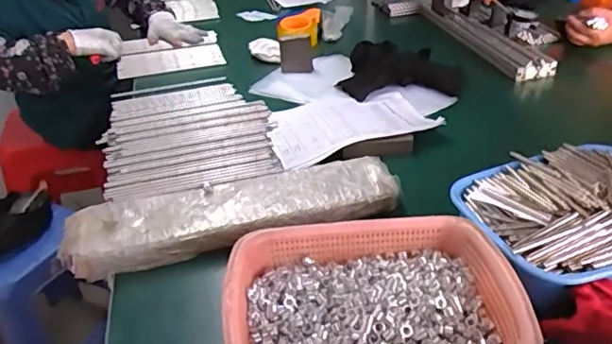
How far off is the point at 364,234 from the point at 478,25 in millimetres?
856

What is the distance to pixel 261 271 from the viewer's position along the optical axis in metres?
0.61

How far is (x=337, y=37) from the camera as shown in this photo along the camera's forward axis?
1.31 meters

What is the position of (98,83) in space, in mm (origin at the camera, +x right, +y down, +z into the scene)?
(-533, -227, 1375)

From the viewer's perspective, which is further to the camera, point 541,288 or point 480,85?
point 480,85

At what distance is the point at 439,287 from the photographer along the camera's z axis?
57.4 centimetres

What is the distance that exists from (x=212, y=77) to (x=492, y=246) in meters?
0.75

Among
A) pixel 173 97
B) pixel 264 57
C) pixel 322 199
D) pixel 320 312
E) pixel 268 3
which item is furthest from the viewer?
pixel 268 3

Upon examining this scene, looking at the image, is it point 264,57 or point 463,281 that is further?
point 264,57

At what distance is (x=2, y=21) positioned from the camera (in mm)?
1056

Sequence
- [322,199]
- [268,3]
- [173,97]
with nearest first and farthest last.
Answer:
[322,199] < [173,97] < [268,3]

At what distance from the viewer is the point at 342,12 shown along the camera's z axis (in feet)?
4.69

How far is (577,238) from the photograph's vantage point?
58.6 centimetres

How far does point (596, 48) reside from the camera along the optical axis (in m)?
1.23

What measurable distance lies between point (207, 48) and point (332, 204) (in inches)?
28.89

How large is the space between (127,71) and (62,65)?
0.603 feet

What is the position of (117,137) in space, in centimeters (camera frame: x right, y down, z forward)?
(-28.5, -5.2, 81.0)

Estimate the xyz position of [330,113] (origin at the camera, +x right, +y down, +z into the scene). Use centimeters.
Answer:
(4.5, -10.8, 99.1)

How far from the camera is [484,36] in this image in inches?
48.45

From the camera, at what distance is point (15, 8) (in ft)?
3.53

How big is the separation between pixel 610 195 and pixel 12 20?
3.579ft

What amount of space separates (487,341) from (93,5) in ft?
3.87

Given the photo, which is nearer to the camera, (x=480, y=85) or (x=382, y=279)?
(x=382, y=279)
